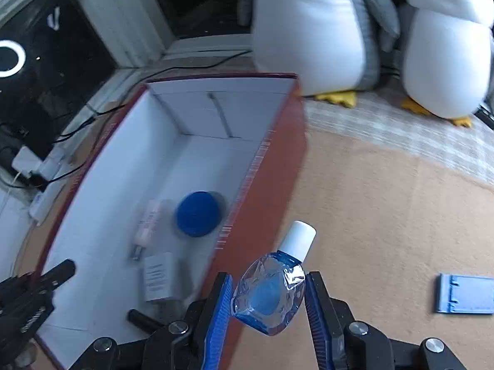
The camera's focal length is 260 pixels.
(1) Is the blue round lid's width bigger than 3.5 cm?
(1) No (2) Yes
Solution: (2) Yes
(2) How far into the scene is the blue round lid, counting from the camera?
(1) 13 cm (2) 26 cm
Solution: (2) 26 cm
